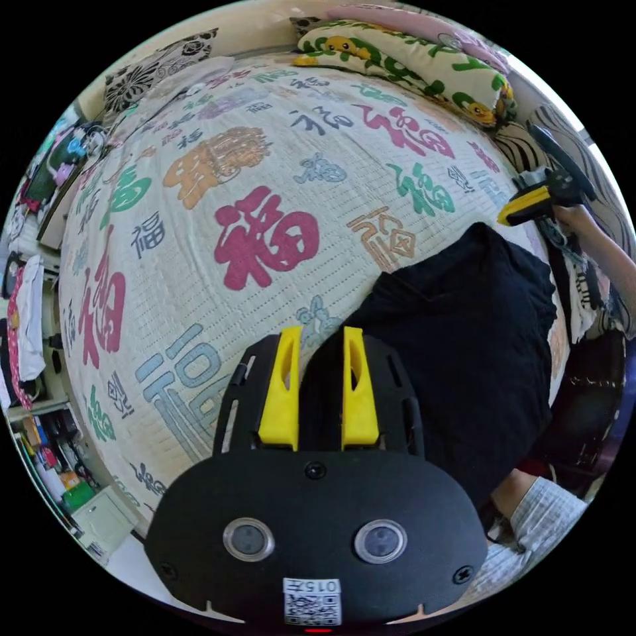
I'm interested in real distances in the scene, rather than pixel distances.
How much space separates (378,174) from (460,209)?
0.451ft

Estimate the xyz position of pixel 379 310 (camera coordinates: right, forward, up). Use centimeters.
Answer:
(5.8, 17.7, 1.4)

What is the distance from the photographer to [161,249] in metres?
0.166

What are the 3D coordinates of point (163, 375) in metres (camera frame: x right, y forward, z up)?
(-0.175, 0.157, -0.057)

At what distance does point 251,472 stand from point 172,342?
0.184 meters

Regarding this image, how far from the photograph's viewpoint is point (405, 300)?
0.585ft

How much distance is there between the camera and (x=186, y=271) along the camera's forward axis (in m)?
0.168

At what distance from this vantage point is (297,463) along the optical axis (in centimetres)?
4.7

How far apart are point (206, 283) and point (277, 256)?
80mm

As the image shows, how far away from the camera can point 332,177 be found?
0.186m

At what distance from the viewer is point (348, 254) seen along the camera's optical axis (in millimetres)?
182

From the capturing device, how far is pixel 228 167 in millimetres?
177

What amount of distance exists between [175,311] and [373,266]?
21.8 cm

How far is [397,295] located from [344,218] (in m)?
0.101

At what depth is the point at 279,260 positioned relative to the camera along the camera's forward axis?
0.176 meters

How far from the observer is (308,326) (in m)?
0.175

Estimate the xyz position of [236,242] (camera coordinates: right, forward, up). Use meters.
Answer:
(-0.088, 0.173, 0.086)

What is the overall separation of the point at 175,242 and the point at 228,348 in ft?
0.483
